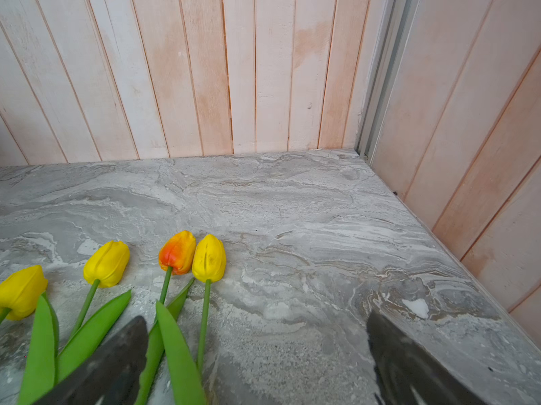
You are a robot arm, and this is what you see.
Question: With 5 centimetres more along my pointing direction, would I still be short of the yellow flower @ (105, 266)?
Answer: Yes.

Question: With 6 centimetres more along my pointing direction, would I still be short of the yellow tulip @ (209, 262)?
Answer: Yes.

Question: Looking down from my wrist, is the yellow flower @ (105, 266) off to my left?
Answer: Yes.

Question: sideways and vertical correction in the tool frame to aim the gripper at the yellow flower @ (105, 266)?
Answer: 15.3 centimetres to the left, then 6.6 centimetres down.

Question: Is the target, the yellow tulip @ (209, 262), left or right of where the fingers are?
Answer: left

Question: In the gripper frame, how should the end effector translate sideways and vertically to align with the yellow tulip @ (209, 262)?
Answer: 5.1 centimetres to the left, then 6.2 centimetres down.

